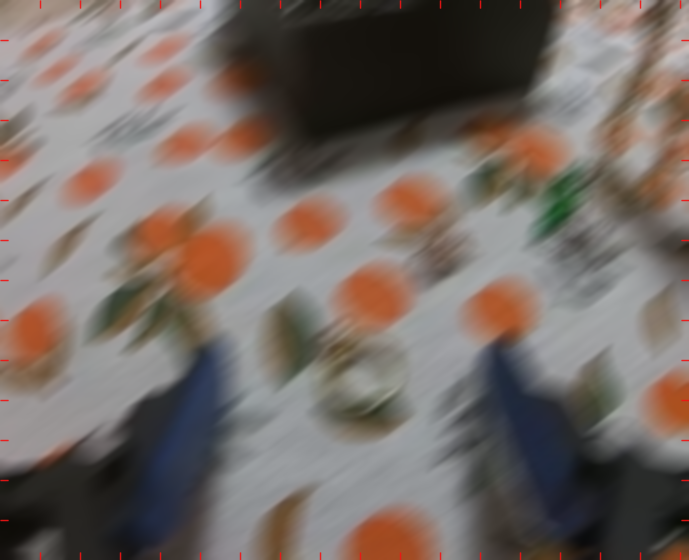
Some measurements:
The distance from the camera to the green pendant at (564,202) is 17.6 cm.
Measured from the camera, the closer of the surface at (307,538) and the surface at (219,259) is the surface at (307,538).
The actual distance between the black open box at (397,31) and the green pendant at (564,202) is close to 9.2 cm.
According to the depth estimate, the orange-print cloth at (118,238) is 16.1 cm from the camera.
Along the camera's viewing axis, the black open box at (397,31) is 16.0 cm out.
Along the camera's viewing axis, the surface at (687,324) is 14.6 cm out.
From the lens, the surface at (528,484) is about 8.5 cm away.
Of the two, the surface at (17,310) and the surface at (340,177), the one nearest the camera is the surface at (17,310).
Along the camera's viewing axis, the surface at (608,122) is 17.8 cm out.
